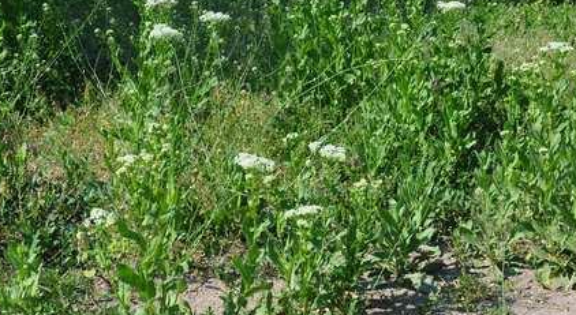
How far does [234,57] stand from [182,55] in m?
0.43

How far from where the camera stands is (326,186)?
4659mm

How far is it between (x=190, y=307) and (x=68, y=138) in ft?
7.51

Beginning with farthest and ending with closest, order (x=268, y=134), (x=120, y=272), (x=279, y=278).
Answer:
(x=268, y=134) → (x=279, y=278) → (x=120, y=272)

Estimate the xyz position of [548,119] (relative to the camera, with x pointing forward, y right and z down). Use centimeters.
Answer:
(519, 141, -21)

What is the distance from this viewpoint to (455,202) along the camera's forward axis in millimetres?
5319

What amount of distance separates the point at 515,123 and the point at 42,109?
307 centimetres

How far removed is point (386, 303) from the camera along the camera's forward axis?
463cm

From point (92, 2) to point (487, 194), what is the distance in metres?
5.27

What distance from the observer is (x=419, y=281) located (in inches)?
185

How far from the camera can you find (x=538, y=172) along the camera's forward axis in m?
4.85

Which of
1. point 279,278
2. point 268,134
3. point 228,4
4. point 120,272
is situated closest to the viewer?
point 120,272

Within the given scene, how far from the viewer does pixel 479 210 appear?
522 cm

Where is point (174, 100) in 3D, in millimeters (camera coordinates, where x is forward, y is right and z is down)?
(6125, -716, -360)

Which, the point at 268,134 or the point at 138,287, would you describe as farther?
the point at 268,134

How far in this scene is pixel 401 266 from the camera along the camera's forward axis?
15.7ft

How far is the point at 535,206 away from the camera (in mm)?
4941

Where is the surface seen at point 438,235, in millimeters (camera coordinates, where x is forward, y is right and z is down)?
(5232, 821, 423)

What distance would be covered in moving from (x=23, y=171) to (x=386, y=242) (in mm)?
2085

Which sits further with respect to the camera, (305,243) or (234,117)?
(234,117)

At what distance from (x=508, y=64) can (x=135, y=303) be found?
420 cm

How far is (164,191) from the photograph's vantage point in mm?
4299
